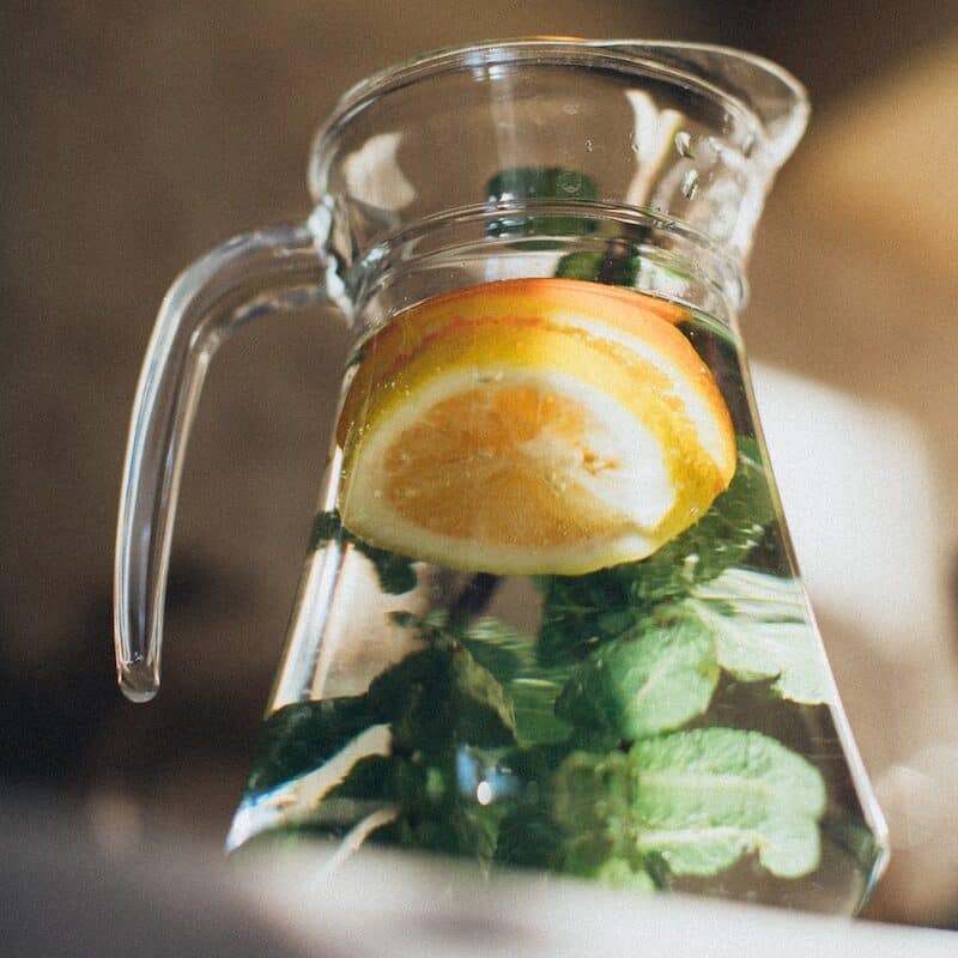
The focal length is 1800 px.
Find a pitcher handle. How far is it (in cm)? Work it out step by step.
Pixel: (171, 416)
Edge pixels: (117, 678), (254, 232)
Span in pixels = √((254 - 117)² + (678 - 232)²) = 467 px
Physical span ≈ 11.4 cm
Depth = focal length · physical span / span in pixels = 1800 · 11.4 / 467 = 43.9 cm
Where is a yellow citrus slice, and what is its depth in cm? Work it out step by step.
Pixel: (531, 430)
Edge pixels: (340, 441), (728, 416)
Span in pixels = √((728 - 340)² + (441 - 416)²) = 389 px
Physical span ≈ 8.1 cm
Depth = focal length · physical span / span in pixels = 1800 · 8.1 / 389 = 37.5 cm
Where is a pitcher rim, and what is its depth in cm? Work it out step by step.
Pixel: (608, 54)
Edge pixels: (346, 90), (802, 86)
Span in pixels = √((802 - 346)² + (90 - 86)²) = 456 px
Physical span ≈ 10.3 cm
Depth = focal length · physical span / span in pixels = 1800 · 10.3 / 456 = 40.7 cm
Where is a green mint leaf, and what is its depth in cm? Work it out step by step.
Pixel: (692, 805)
Edge pixels: (556, 805), (824, 805)
Span in pixels = 824 - 556 = 268 px
Physical span ≈ 5.3 cm
Depth = focal length · physical span / span in pixels = 1800 · 5.3 / 268 = 35.6 cm
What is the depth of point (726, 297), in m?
0.43
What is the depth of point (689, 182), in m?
0.41
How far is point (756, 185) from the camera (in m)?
0.43
